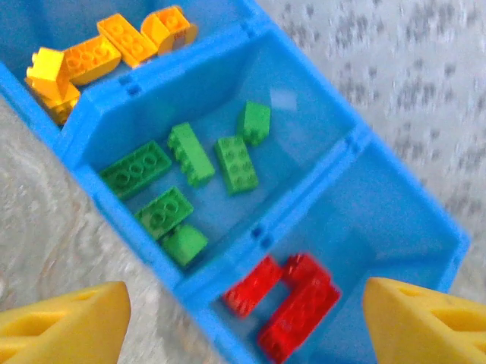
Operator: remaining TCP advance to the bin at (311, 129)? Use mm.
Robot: Approx. 262 millimeters
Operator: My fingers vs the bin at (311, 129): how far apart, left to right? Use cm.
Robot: 8 centimeters right
